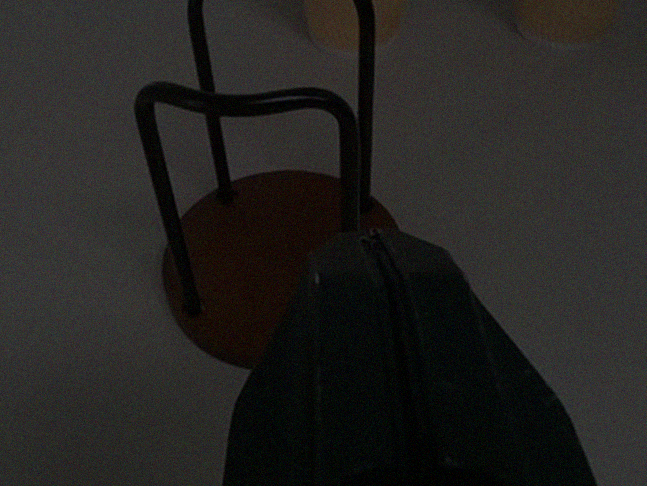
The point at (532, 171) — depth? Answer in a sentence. The depth is 35.5cm.
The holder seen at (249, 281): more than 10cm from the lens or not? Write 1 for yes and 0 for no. 1
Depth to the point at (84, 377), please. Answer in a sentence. The camera is 28.8cm from the point at (84, 377).
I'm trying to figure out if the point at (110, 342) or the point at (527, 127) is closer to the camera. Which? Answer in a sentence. Pretty sure it's the point at (110, 342).
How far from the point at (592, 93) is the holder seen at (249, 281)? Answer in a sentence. My estimate is 21.4cm.
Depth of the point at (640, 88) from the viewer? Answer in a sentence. It's about 39.1cm away.
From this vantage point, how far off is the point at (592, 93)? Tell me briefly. Around 38.9cm.
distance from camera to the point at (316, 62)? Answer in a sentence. I'd say 41.4cm.
